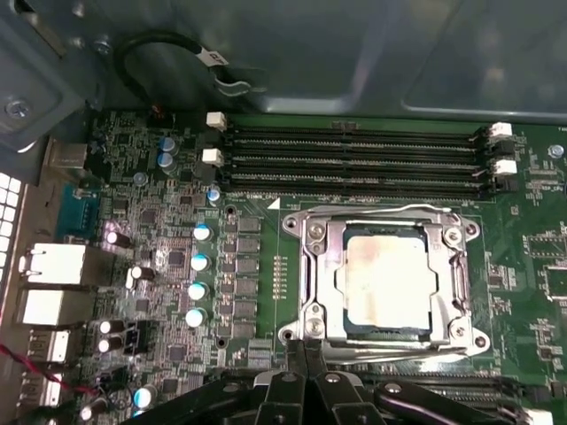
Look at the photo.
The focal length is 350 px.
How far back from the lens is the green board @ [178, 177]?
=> roughly 0.190 m
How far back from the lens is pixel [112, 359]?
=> roughly 0.168 m
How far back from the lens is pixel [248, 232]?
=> roughly 0.179 m
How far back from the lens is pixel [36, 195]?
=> roughly 0.156 m
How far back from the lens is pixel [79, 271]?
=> roughly 0.149 m
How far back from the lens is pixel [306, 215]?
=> roughly 0.182 m
